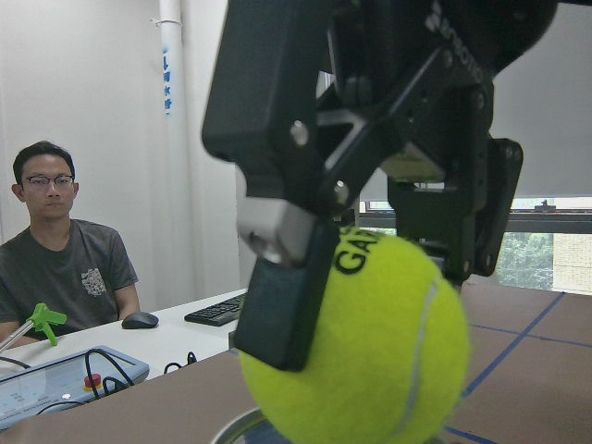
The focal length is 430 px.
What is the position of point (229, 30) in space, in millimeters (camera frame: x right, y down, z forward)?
(-16, -47, 104)

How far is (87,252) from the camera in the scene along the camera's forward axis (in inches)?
59.60

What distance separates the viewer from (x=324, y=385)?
0.107 metres

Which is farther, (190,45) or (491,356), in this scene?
(190,45)

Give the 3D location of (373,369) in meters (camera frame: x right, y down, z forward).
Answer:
(0.019, 0.035, 0.104)

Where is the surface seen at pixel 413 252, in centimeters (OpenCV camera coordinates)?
(3.3, 0.8, 12.2)

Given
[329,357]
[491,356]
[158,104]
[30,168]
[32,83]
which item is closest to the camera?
[329,357]

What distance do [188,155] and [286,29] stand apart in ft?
8.443

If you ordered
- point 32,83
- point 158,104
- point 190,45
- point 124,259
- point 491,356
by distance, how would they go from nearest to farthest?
1. point 491,356
2. point 124,259
3. point 32,83
4. point 190,45
5. point 158,104

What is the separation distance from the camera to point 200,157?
8.321ft

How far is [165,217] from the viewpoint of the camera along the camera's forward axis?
2.626 meters

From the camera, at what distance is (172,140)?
8.213 feet

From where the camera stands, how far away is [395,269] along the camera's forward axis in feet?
0.373

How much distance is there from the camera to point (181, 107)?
248.9 centimetres

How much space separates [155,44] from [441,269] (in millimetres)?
2886

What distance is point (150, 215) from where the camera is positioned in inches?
105.48

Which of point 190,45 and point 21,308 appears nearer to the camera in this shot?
point 21,308

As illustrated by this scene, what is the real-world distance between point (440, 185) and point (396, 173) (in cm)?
2.0

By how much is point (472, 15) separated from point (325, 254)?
0.097 meters

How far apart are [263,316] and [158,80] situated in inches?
112.50

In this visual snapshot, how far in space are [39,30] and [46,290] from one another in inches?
60.09

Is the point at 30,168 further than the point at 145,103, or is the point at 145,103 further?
the point at 145,103

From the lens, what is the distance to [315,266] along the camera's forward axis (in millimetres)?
107
